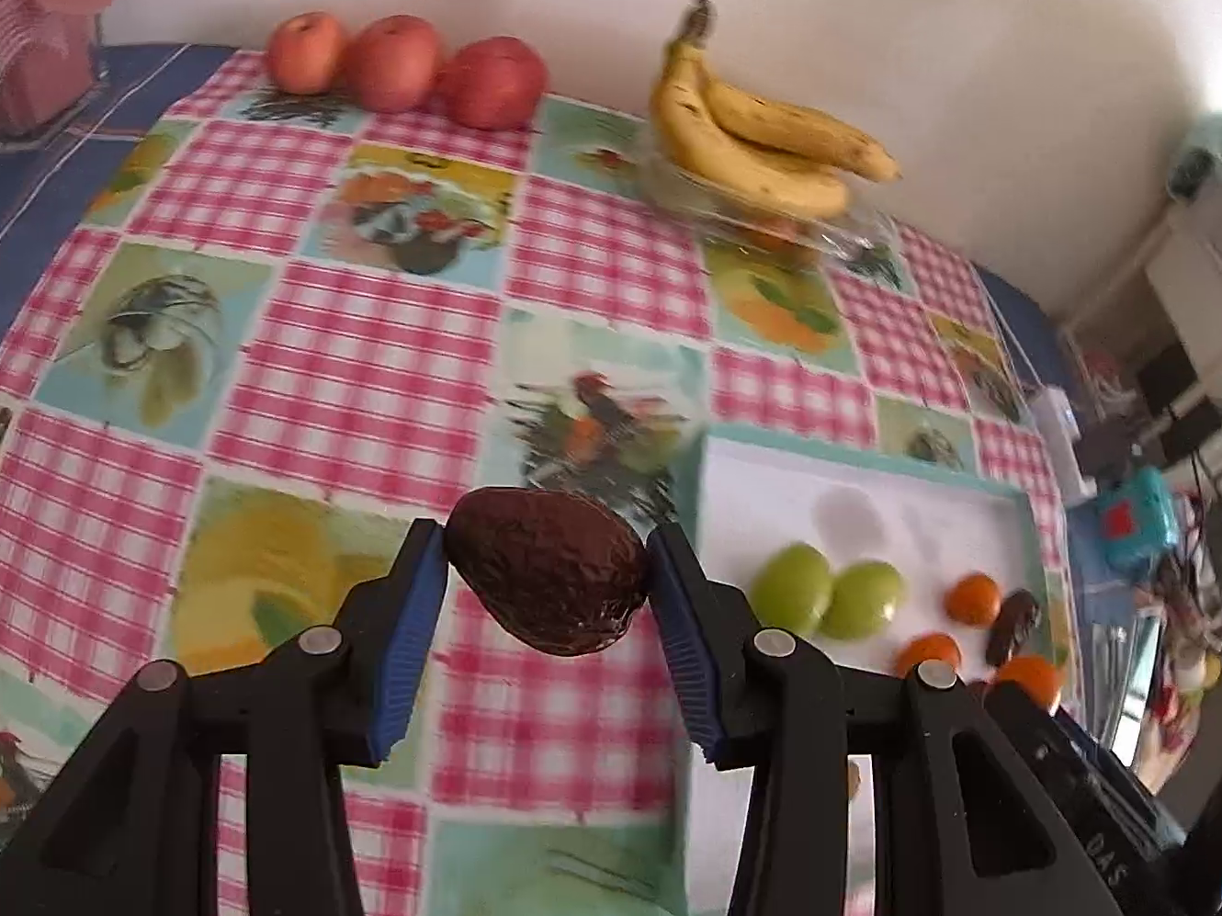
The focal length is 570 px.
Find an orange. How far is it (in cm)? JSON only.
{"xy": [971, 603], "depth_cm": 24.1}
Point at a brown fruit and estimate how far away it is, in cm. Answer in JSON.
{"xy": [558, 570], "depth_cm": 10.2}
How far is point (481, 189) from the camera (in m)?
0.35
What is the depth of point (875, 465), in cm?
28.2
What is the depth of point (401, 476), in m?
0.24
